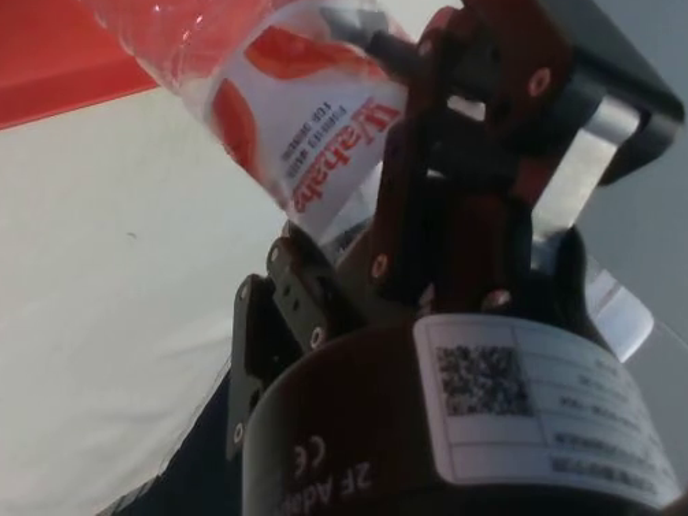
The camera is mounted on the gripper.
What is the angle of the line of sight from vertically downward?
about 77°
